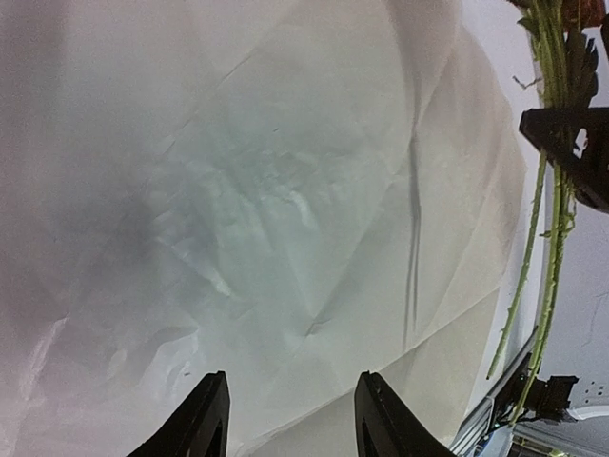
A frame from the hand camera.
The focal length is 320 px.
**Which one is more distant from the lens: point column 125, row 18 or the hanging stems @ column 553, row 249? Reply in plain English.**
Of point column 125, row 18 and the hanging stems @ column 553, row 249, the more distant from the viewpoint is the hanging stems @ column 553, row 249.

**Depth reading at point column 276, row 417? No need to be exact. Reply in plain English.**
Relative to the camera, point column 276, row 417 sits at a depth of 186 mm.

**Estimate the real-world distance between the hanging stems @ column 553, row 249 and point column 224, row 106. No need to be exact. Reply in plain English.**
Between the hanging stems @ column 553, row 249 and point column 224, row 106, the distance is 210 mm.

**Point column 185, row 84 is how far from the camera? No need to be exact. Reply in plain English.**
Point column 185, row 84 has a depth from the camera of 141 mm.

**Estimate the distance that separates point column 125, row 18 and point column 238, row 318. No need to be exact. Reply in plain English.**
Measured in 3D, the distance from point column 125, row 18 to point column 238, row 318 is 164 mm.

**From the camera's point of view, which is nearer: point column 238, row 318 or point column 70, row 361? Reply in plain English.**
In the depth comparison of point column 238, row 318 and point column 70, row 361, the closer one is point column 70, row 361.

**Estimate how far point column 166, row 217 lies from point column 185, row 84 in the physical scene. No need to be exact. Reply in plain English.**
Point column 185, row 84 and point column 166, row 217 are 65 mm apart.

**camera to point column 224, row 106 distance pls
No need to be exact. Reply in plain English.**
The estimated depth of point column 224, row 106 from the camera is 153 mm.

